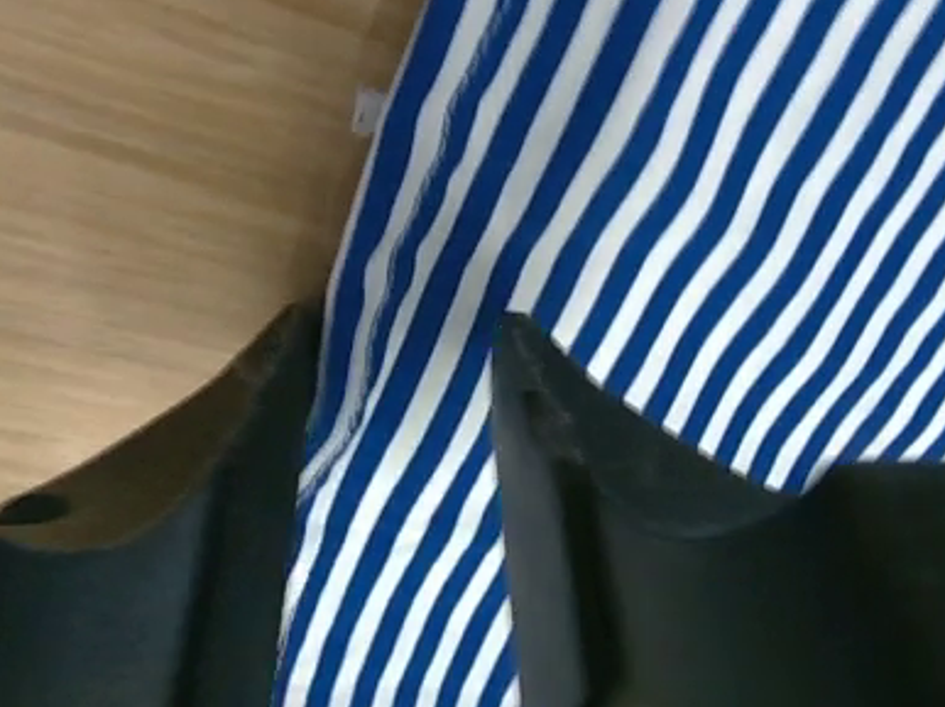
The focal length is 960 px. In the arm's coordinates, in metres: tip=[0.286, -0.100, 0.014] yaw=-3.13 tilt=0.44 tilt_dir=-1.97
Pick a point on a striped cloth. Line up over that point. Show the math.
Striped cloth: at (801, 94)
Spot straight below the gripper: (403, 329)
Gap right in the picture ≈ 0.059 m
Gap up in the picture ≈ 0.036 m
Picture right, in the arm's axes = (cos(yaw), sin(yaw)) = (cos(-3.13), sin(-3.13)) = (-1.000, -0.012)
Picture up, in the arm's axes = (-sin(yaw), cos(yaw)) = (0.012, -1.000)
Move = gap right × picture right + gap up × picture up = 0.059 × (-1.000, -0.012) + 0.036 × (0.012, -1.000) = (-0.059, -0.037) m
Goal = tip + move = (0.286, -0.100) + (-0.059, -0.037) = (0.227, -0.137) m
Distance to move = √((-0.059)² + (-0.037)²) = 0.070 m
Lined up before the move (within 0.02 m)? 0.070 ≥ 0.02, so no
